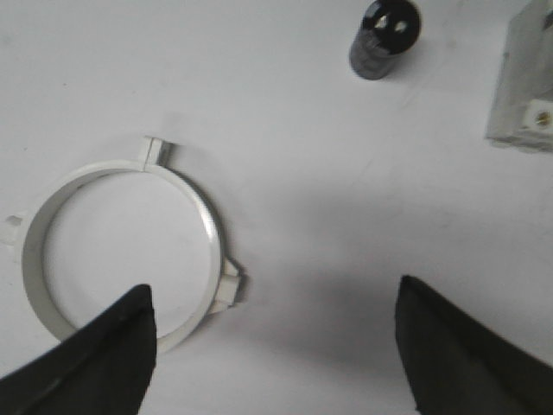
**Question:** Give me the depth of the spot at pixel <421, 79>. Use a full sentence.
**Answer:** Judging by eye, the spot at pixel <421, 79> is 262 millimeters from the camera.

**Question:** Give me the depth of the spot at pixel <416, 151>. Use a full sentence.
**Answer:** Judging by eye, the spot at pixel <416, 151> is 263 millimeters from the camera.

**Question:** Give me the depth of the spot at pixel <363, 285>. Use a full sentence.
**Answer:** Judging by eye, the spot at pixel <363, 285> is 261 millimeters from the camera.

